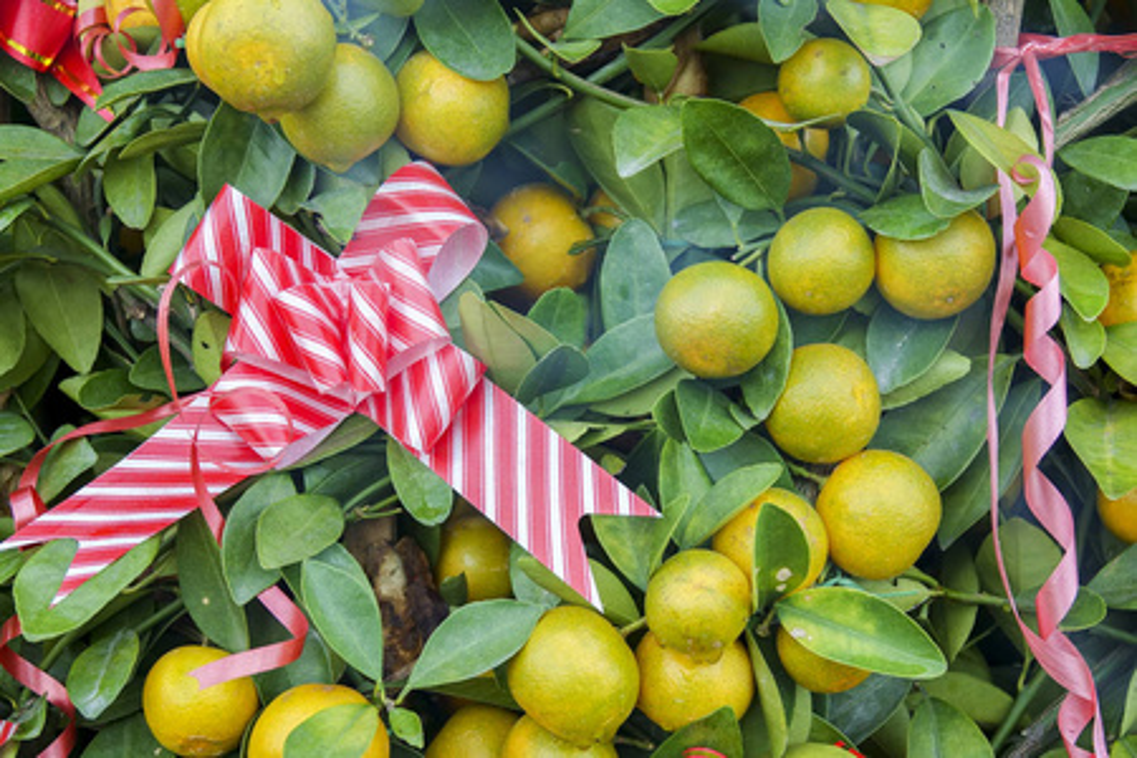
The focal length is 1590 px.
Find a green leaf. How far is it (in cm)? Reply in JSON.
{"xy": [860, 632], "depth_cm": 44.4}
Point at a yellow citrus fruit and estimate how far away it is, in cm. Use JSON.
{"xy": [574, 675], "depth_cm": 44.0}
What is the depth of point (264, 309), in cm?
47.2
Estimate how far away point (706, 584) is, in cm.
44.4
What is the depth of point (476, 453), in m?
0.476
